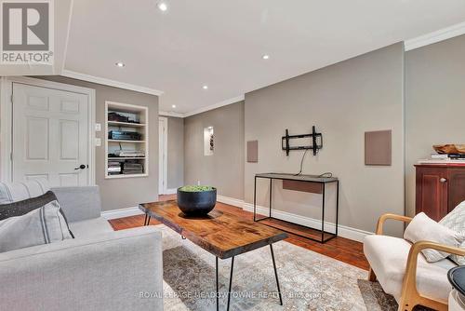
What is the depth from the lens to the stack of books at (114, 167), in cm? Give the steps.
Opposite edges: (107, 168), (121, 168)
Real size across the view ~ 25.4 cm
Apparent size = 121 - 107 = 14 px
Focal length ~ 230 px
Distance from the camera = focal length * real size / apparent size = 230 * 25.4 / 14 = 417.3 cm
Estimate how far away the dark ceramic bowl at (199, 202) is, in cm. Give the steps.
Opposite edges: (176, 202), (216, 202)
Real size across the view ~ 35.6 cm
Apparent size = 216 - 176 = 40 px
Distance from the camera = focal length * real size / apparent size = 230 * 35.6 / 40 = 204.7 cm
